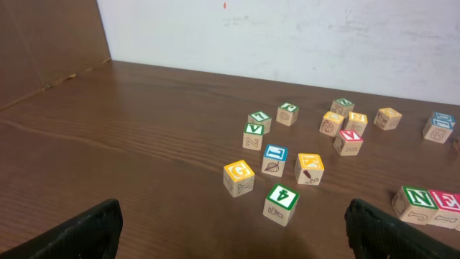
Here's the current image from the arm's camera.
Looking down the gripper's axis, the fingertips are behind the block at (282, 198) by 13.1 centimeters.
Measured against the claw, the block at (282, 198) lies right.
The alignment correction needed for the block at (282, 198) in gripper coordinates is 5.7 centimeters to the right and 11.3 centimeters down.
